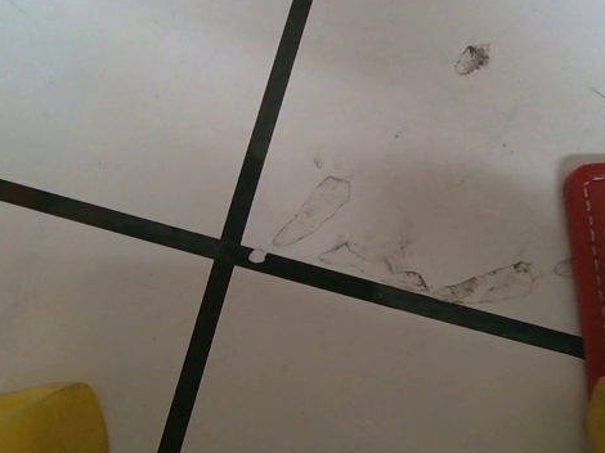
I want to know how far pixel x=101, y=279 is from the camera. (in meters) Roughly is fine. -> 0.10 meters
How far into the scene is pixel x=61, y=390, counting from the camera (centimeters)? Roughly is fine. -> 9 centimeters
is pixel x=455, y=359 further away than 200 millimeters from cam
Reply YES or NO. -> NO
